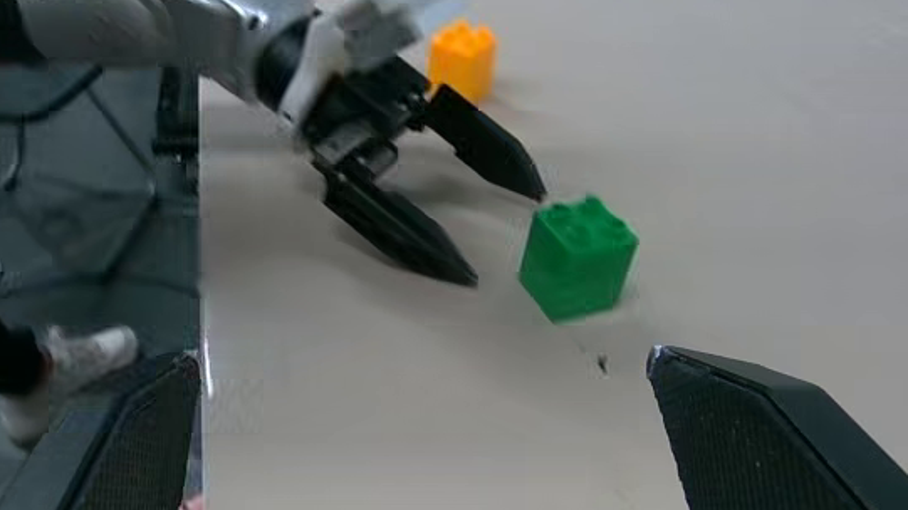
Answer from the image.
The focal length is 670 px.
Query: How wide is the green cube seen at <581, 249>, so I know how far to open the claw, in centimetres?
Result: about 4.0 cm
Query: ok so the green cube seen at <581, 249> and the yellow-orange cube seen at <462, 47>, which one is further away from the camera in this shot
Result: the yellow-orange cube
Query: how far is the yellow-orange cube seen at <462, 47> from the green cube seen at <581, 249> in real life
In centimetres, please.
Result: about 18.5 cm
